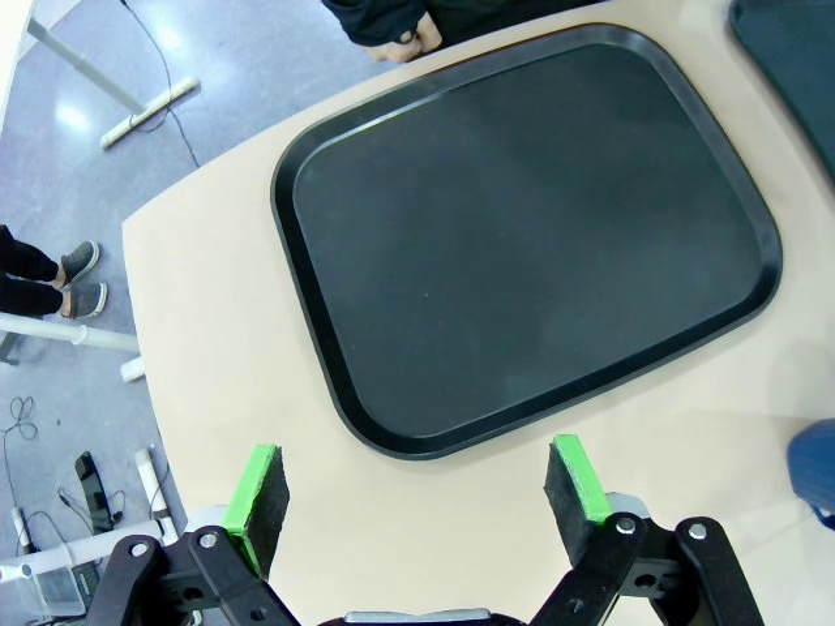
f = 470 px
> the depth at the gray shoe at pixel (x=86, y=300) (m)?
1.436 metres from the camera.
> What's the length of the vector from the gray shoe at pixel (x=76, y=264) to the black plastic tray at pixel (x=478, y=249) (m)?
It's about 1.748 metres.
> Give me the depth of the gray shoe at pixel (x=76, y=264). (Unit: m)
1.450 metres, roughly.
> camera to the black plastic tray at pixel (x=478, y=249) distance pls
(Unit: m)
0.320 metres from the camera.
